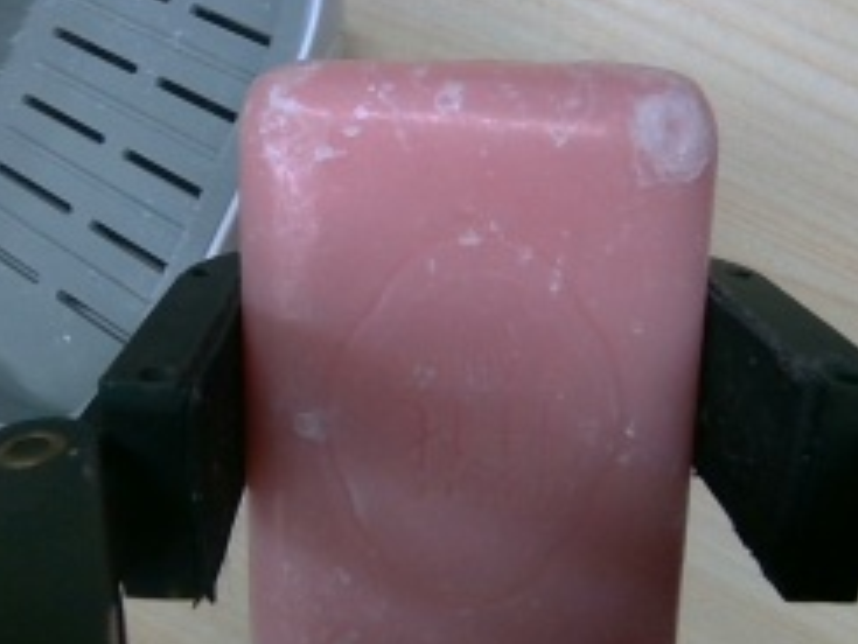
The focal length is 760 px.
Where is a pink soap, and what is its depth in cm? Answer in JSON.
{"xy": [474, 197], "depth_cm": 7.7}
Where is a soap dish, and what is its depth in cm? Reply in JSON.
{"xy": [57, 75], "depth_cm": 16.9}
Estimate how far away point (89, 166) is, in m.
0.164
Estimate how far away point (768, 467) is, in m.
0.075
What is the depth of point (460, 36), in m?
0.189
